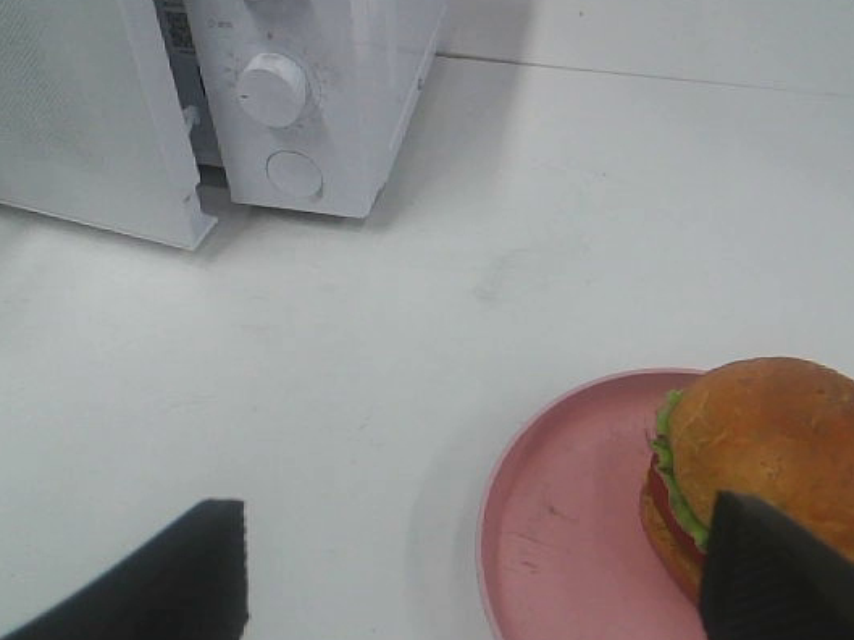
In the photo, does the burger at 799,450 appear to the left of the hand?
No.
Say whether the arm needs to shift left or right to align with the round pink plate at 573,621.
Right.
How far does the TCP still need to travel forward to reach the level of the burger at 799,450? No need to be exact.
177 millimetres.
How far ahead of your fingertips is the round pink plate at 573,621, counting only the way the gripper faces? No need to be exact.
196 millimetres.
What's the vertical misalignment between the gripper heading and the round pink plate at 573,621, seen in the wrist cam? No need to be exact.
176 millimetres down.
